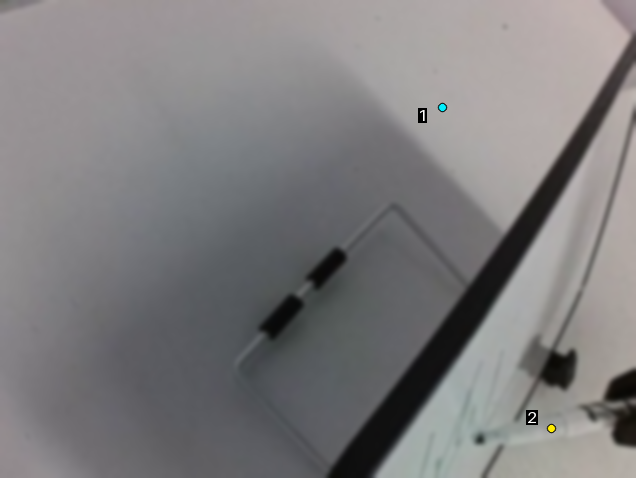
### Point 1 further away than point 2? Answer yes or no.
Yes

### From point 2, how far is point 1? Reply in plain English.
About 32.4 cm apart.

